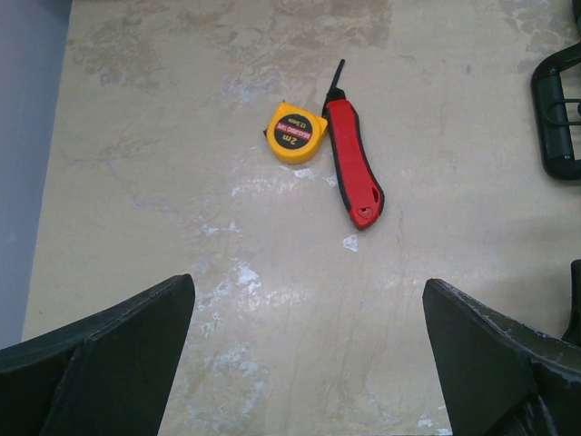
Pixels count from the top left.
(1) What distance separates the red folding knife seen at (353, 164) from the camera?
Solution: ~0.390 meters
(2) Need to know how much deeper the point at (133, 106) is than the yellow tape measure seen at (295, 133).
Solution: ~0.061 meters
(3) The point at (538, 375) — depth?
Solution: ~0.065 meters
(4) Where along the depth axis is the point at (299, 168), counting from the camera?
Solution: ~0.419 meters
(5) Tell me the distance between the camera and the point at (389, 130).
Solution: ~0.414 meters
